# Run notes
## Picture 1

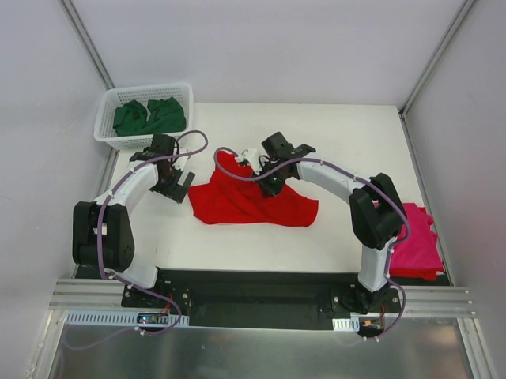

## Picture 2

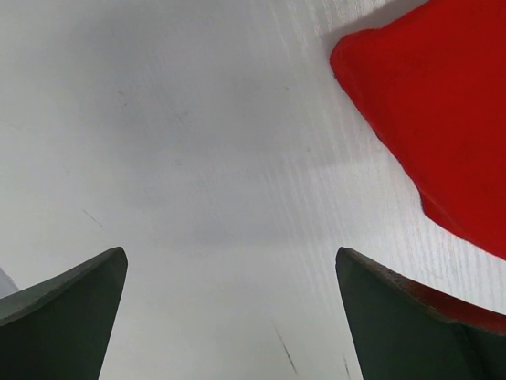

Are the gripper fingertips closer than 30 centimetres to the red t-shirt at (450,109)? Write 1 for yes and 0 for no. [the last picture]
1

